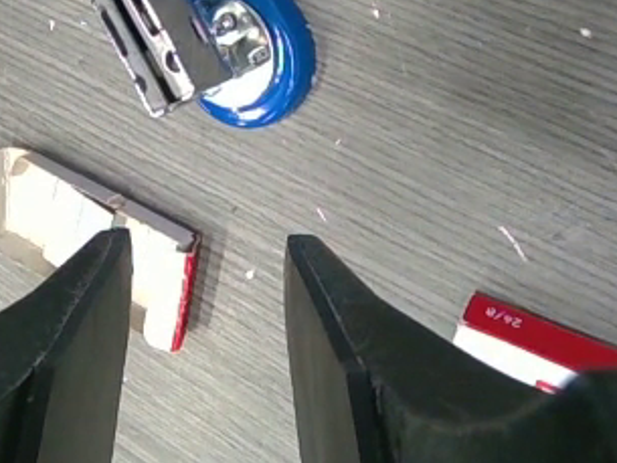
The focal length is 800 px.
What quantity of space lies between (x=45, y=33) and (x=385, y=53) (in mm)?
110

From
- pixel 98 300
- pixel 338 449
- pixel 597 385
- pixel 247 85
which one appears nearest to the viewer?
pixel 597 385

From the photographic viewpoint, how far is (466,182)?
18.9cm

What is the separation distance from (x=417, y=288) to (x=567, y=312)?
36 mm

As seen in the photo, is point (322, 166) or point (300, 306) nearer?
point (300, 306)

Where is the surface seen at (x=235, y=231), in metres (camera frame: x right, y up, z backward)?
(-0.021, 0.000, -0.228)

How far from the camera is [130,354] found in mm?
274

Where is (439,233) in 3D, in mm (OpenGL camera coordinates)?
(31, 0, -198)

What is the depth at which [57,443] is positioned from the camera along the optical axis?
80 millimetres

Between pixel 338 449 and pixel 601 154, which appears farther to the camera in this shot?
pixel 601 154

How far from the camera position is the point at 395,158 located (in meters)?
0.195

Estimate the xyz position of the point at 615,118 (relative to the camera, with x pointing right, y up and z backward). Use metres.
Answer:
(0.062, 0.023, -0.167)

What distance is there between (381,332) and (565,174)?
3.78 inches

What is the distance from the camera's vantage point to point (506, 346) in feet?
0.624

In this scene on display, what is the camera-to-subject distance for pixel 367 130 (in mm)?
195

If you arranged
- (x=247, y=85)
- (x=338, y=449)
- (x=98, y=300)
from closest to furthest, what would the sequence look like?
(x=338, y=449), (x=98, y=300), (x=247, y=85)

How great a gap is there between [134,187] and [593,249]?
13.0 cm

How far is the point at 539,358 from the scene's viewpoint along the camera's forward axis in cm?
18.8

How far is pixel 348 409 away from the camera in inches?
3.08

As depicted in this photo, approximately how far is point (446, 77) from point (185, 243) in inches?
3.61

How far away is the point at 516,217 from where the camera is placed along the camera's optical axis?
0.187m

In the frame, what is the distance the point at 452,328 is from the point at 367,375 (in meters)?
0.129
